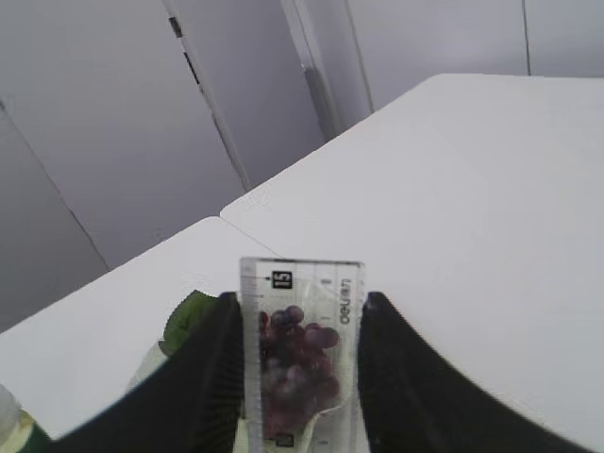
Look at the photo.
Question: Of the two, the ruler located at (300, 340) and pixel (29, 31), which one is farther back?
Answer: pixel (29, 31)

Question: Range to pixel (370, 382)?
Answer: approximately 10.0 centimeters

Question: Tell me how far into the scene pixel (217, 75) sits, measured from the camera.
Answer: approximately 115.3 centimeters

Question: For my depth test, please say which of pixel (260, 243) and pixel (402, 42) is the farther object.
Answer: pixel (402, 42)

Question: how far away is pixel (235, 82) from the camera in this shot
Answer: approximately 119.5 centimeters

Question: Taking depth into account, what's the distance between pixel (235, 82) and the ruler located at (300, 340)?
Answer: approximately 115.1 centimeters

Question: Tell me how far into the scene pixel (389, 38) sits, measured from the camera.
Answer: approximately 112.5 centimeters

